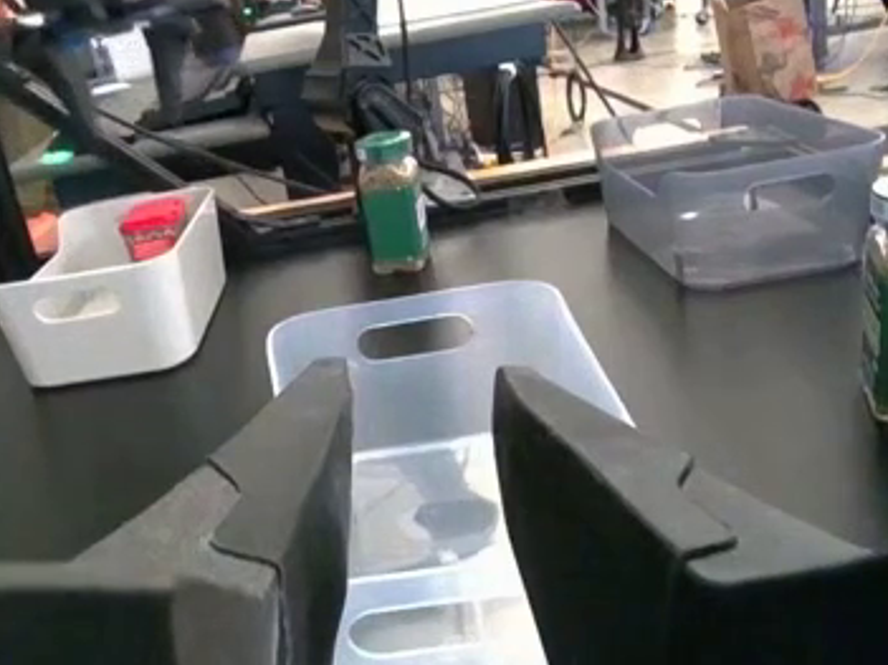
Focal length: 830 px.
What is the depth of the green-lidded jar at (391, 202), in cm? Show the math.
Real size ≈ 4.8 cm
Opposite edges: (363, 207), (423, 198)
Apparent size = √((423 − 363)² + (207 − 198)²) = 61 px
Depth = focal length × real size ÷ apparent size = 830 × 4.8 ÷ 61 = 65.3 cm
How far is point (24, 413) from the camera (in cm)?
54.8
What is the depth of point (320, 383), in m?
0.099
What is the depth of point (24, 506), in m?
0.443
